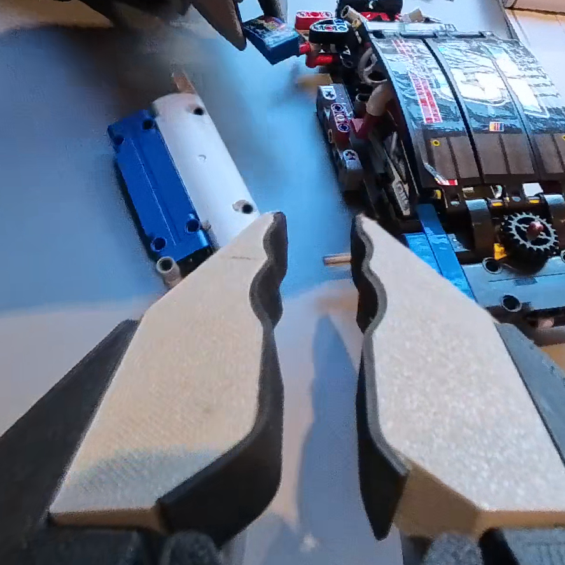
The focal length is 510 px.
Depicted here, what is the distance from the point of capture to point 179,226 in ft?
0.733

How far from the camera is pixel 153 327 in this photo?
0.312 ft

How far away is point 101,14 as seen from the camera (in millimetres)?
340

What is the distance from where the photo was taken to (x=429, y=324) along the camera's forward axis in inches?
3.67

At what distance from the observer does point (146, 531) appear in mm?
65

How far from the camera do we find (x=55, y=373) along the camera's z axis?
0.649 feet

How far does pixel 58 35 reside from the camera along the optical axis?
0.324 meters

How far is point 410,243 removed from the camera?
0.183 m
